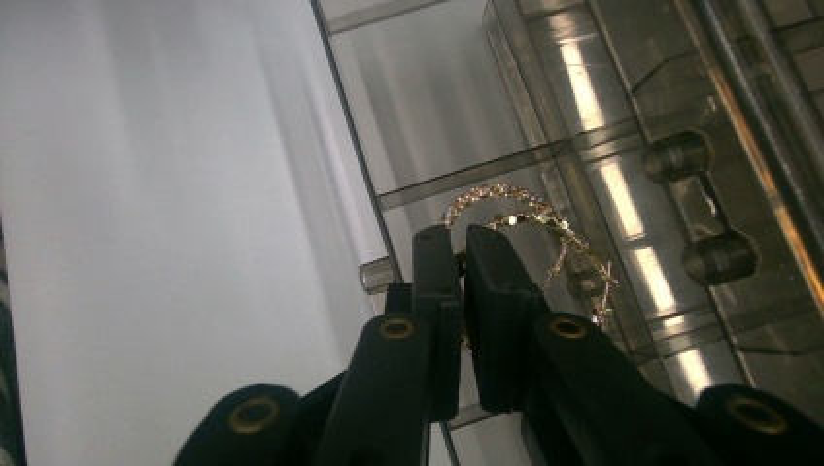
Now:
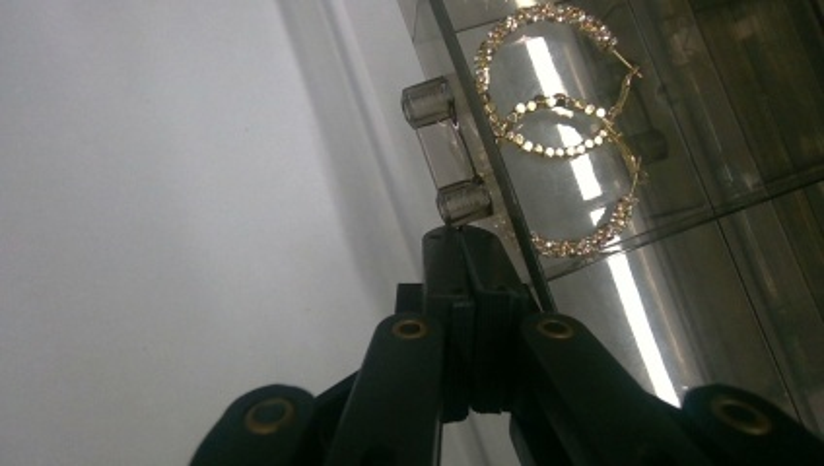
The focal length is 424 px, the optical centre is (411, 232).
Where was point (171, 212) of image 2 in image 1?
[195, 327]
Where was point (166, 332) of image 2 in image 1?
[185, 427]
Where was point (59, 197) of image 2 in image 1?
[113, 314]
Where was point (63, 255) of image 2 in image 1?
[113, 361]
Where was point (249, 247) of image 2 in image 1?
[253, 357]
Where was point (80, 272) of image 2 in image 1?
[124, 375]
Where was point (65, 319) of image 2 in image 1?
[111, 413]
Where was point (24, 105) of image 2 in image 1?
[94, 242]
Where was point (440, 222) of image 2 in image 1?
hidden
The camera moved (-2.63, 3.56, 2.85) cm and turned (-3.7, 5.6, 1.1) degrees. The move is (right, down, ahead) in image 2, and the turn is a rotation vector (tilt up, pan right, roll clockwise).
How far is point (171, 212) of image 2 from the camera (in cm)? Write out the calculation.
Same point in image 1: (195, 327)
Lens distortion: small
Without the rotation = (195, 327) rotated by (3.7, -5.6, -1.1) degrees = (145, 308)
Parallax in y = 308 - 212 = 96 px
Pixels from centre = 308 - 232 = 76 px
Depth = (focal length * move down - pixels from centre * move ahead) / parallax = (424 * 3.56 - 76 * 2.85) / 96 = (1509.44 - 216.6) / 96 = 1292.84 / 96 = 13.5 cm
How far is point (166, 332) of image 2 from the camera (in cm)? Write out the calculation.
Same point in image 1: (185, 427)
Lens distortion: small
Without the rotation = (185, 427) rotated by (3.7, -5.6, -1.1) degrees = (140, 410)
Parallax in y = 410 - 332 = 78 px
Pixels from centre = 410 - 232 = 178 px
Depth = (focal length * move down - pixels from centre * move ahead) / parallax = (424 * 3.56 - 178 * 2.85) / 78 = (1509.44 - 507.3) / 78 = 1002.14 / 78 = 12.8 cm
